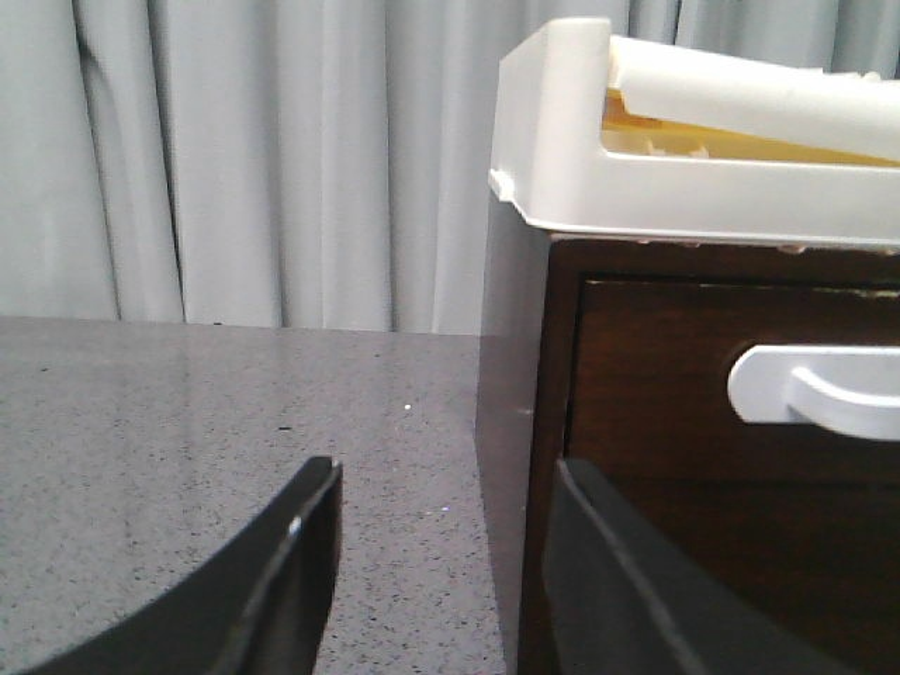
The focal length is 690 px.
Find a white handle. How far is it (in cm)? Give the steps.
Location: (816, 387)
Opposite edges: (813, 346), (813, 423)
Size in pixels = 423 - 346 = 77 px
Physical size ~ 2.8 cm
Distance from the camera = focal length * physical size / size in pixels = 690 * 2.8 / 77 = 25.1 cm
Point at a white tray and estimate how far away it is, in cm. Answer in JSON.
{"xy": [703, 139], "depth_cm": 24.9}
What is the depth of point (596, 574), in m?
0.086
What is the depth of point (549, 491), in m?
0.269
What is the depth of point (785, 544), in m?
0.279
